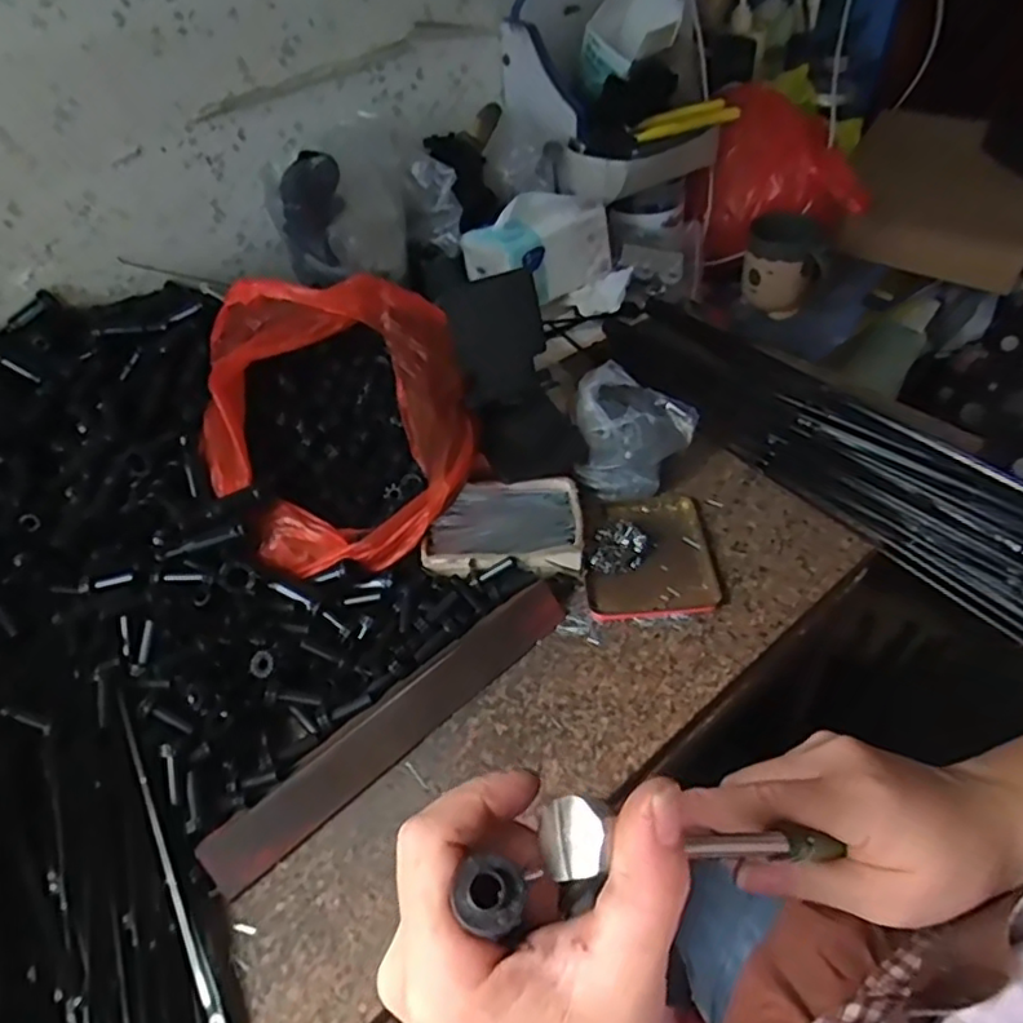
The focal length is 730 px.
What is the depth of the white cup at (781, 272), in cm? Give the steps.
Edge pixels: (786, 212), (786, 318)
Real size ≈ 13.0 cm
Size in pixels = 318 − 212 = 106 px
Depth = focal length × real size / size in pixels = 730 × 13.0 / 106 = 89.5 cm
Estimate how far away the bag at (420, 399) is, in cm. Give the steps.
Edge pixels: (373, 275), (373, 572)
Real size ≈ 24.2 cm
Size in pixels = 572 − 275 = 297 px
Depth = focal length × real size / size in pixels = 730 × 24.2 / 297 = 59.5 cm
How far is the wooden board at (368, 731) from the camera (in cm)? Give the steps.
Edge pixels: (208, 877), (555, 596)
Real size ≈ 30.3 cm
Size in pixels = √((555 − 208)² + (877 − 596)²) = 447 px
Depth = focal length × real size / size in pixels = 730 × 30.3 / 447 = 49.5 cm
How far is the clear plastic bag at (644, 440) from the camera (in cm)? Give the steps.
Edge pixels: (613, 361), (613, 501)
Real size ≈ 12.5 cm
Size in pixels = 501 − 361 = 140 px
Depth = focal length × real size / size in pixels = 730 × 12.5 / 140 = 65.2 cm
